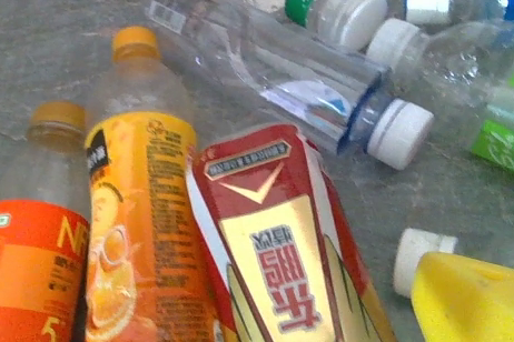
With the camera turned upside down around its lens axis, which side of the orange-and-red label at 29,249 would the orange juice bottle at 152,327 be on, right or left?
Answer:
left
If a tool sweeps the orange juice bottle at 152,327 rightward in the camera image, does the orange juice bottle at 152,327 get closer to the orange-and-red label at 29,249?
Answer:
no
